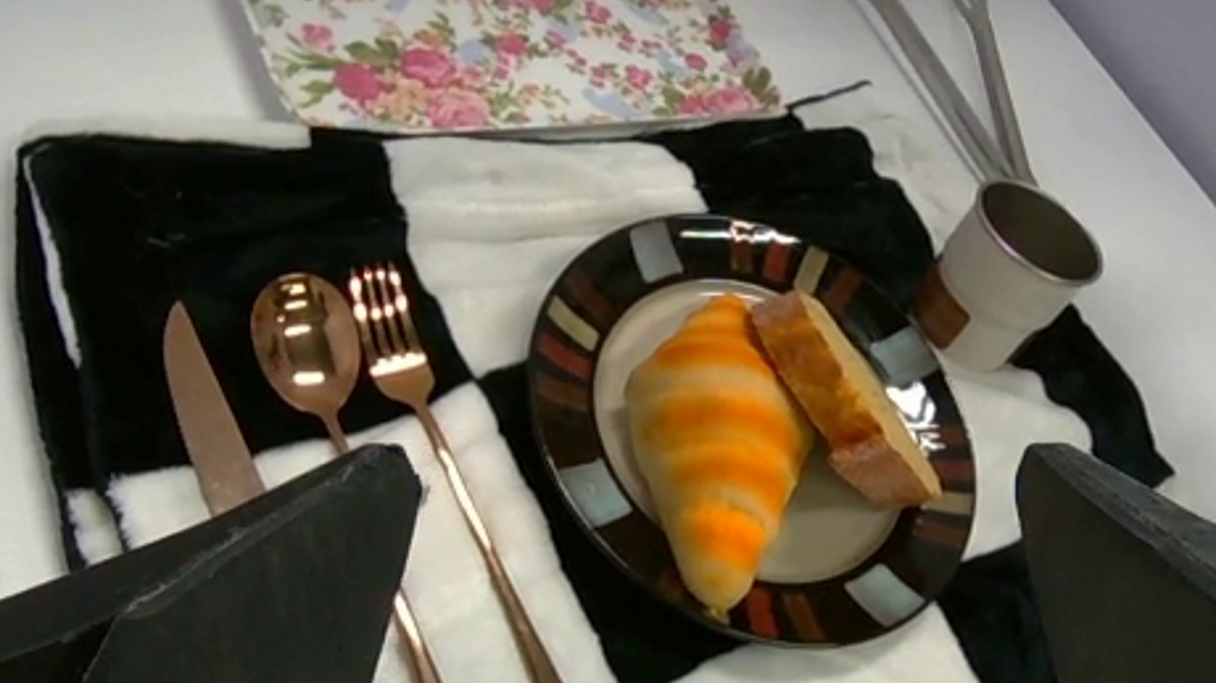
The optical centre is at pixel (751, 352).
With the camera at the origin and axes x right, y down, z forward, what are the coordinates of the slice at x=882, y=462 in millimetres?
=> 53, 45, 422
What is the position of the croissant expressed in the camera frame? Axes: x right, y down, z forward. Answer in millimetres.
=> -11, 36, 412
